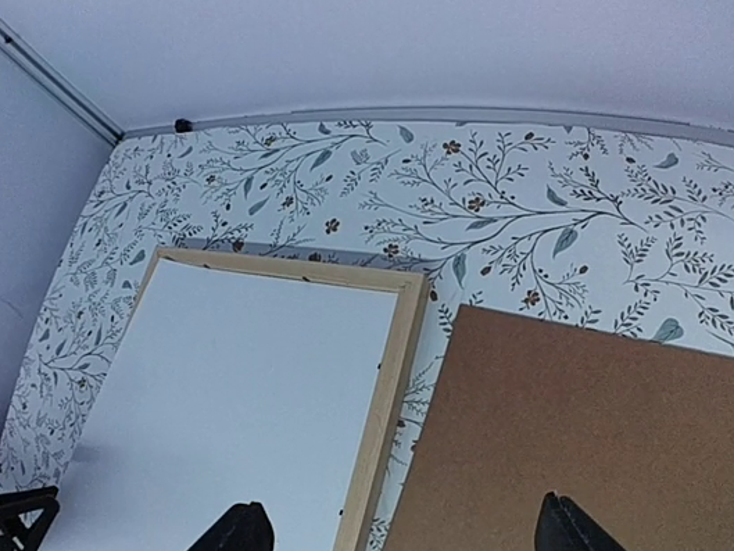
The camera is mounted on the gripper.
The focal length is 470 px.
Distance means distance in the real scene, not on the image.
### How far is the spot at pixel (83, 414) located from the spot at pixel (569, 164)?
About 632 mm apart.

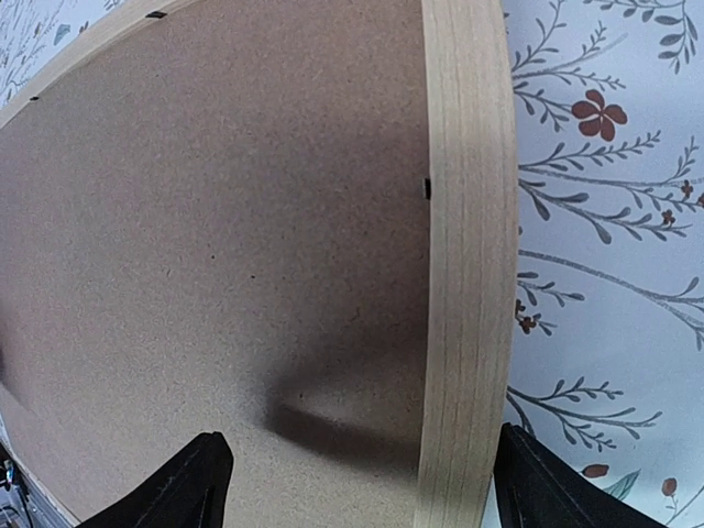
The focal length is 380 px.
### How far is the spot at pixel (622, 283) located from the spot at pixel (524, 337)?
About 31 mm apart.

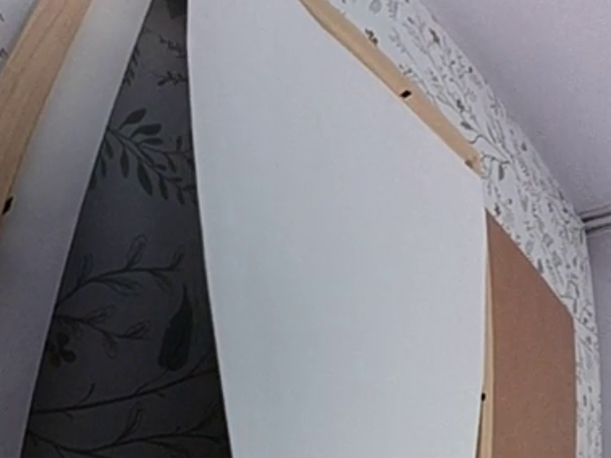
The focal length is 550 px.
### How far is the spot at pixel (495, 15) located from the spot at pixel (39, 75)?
About 535 mm apart.

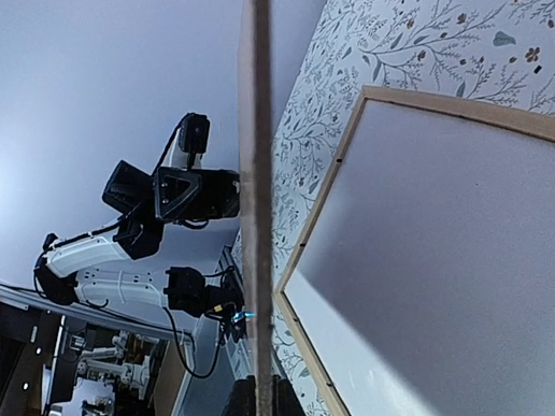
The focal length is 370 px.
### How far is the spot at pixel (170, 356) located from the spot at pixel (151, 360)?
About 321 mm apart.

